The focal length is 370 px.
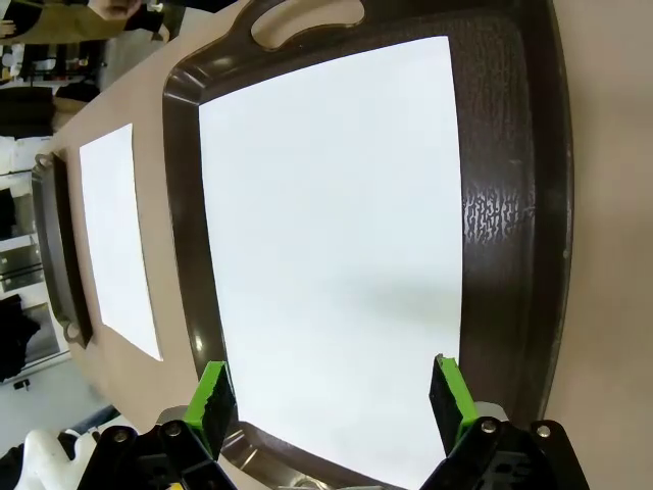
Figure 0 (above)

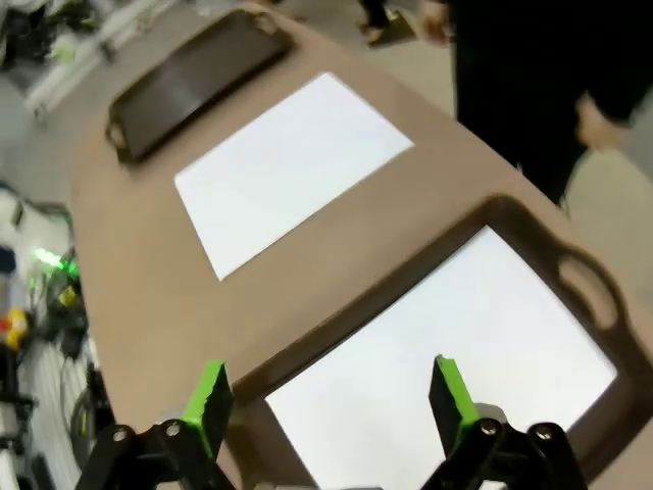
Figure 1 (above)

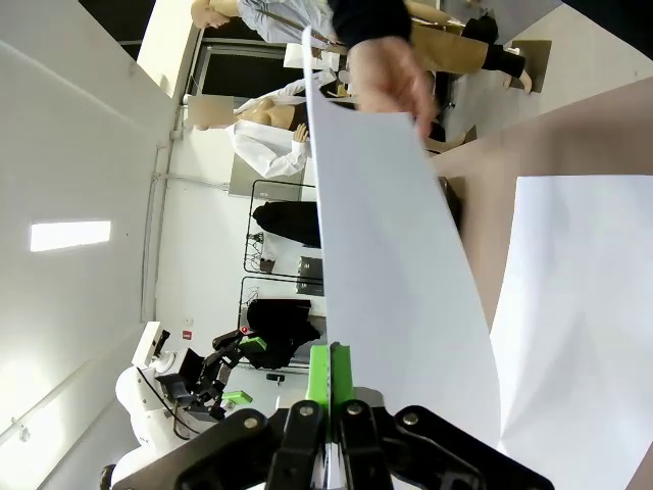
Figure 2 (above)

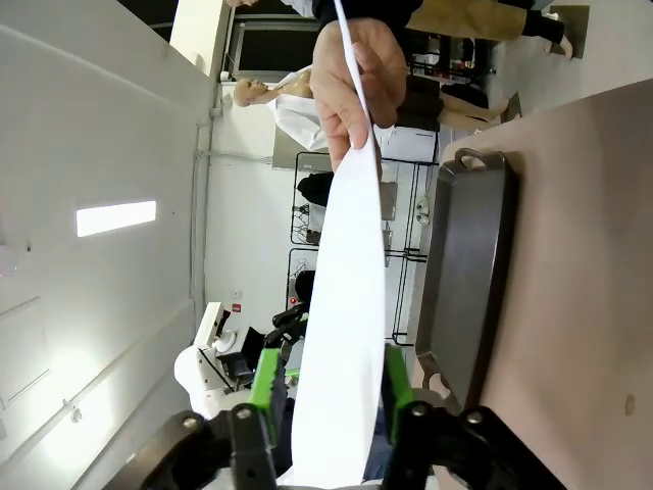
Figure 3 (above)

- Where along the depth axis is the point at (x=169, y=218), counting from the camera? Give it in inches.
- 140.7 inches.
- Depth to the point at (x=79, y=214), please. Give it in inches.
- 80.7 inches.
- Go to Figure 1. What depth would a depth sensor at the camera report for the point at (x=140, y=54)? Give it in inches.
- 118.3 inches.
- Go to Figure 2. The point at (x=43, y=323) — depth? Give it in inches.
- 79.8 inches.
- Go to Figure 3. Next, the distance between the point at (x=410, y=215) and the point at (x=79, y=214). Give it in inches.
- 141.6 inches.
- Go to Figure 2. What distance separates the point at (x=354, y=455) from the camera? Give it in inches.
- 3.1 inches.
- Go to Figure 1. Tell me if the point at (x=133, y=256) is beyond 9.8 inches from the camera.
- Yes.
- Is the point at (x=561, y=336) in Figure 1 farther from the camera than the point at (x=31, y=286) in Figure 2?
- No.
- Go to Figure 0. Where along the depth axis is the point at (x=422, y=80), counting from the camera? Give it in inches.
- 7.0 inches.
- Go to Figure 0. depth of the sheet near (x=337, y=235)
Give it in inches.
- 9.1 inches.
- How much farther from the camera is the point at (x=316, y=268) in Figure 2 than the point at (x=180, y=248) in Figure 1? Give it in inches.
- 153.7 inches.
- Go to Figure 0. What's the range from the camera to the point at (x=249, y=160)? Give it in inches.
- 10.3 inches.
